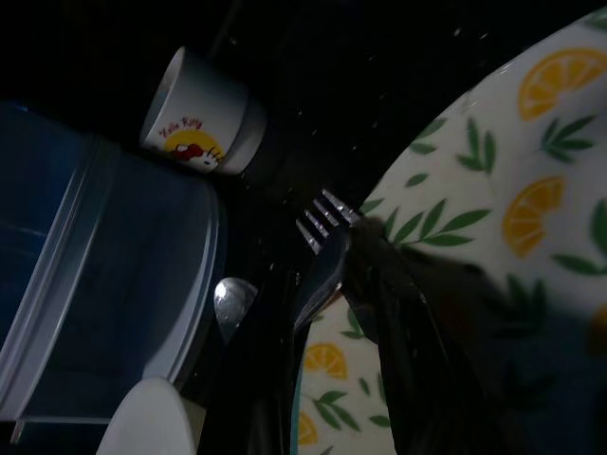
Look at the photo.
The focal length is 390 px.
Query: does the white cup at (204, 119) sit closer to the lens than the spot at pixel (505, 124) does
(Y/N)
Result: N
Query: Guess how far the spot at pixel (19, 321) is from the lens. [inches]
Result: 9.0
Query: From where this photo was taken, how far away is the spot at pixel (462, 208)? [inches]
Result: 4.2
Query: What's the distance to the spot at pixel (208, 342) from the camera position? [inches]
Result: 10.3
